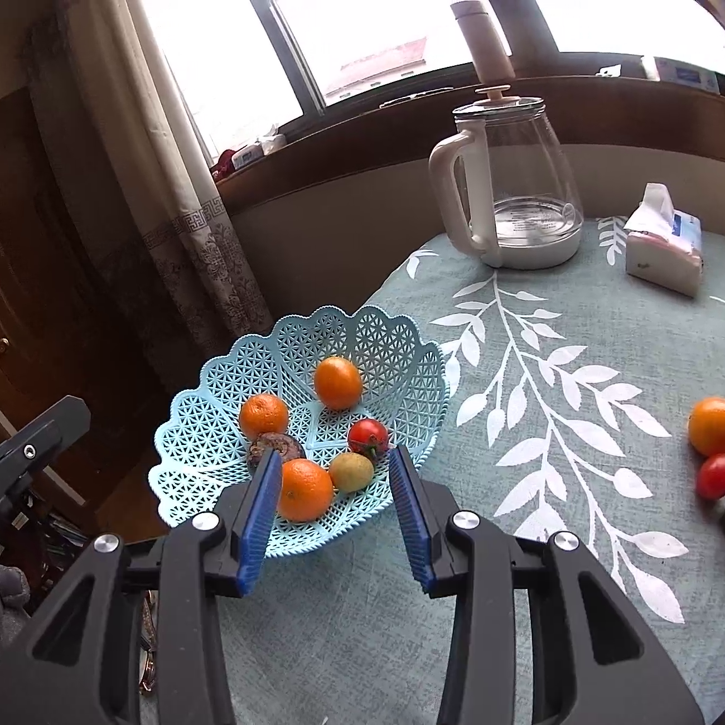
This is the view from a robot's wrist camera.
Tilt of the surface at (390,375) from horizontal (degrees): 40
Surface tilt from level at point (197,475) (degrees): 50
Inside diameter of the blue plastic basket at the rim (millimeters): 204
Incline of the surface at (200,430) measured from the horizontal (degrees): 53
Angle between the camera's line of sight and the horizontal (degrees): 39
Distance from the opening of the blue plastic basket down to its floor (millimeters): 51
